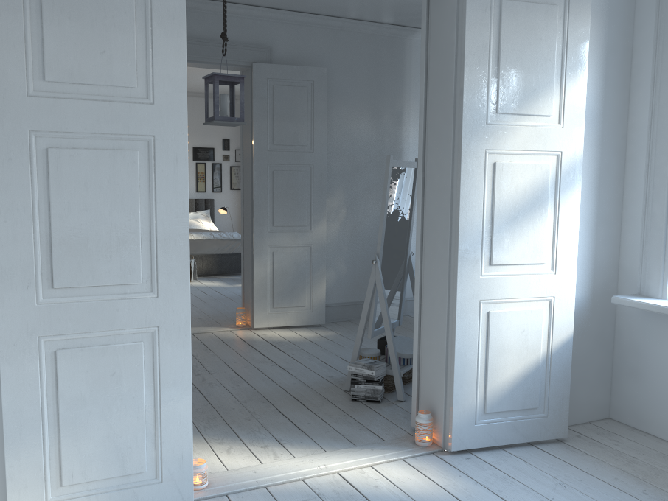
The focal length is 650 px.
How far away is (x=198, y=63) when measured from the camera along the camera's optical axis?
5.55 meters

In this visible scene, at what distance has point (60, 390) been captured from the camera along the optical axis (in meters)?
2.37

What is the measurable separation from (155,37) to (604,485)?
264 cm

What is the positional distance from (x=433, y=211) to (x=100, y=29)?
172cm

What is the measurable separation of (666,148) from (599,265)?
70cm

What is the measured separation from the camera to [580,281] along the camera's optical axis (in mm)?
3526

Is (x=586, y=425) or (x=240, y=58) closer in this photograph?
(x=586, y=425)

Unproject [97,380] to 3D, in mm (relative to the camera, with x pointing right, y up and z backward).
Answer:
(-874, -482, -2419)

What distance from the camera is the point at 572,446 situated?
3.31 metres

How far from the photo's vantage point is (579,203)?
325 cm

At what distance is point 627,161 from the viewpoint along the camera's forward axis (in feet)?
11.7

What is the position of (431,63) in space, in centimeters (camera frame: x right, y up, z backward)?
(48, 92, -323)

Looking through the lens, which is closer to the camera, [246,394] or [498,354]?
[498,354]

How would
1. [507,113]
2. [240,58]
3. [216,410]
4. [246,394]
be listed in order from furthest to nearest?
[240,58], [246,394], [216,410], [507,113]

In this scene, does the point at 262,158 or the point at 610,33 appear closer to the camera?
the point at 610,33

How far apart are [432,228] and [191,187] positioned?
334 inches

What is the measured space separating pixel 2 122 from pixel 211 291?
19.3ft

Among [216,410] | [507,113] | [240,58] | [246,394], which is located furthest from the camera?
[240,58]

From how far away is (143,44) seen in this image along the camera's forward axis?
239cm

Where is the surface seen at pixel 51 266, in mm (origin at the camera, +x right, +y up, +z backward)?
(-998, -56, -2323)

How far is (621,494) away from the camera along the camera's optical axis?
2.79 metres

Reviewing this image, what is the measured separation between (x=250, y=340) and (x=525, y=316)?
2849mm

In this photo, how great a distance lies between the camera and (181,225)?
2500 mm
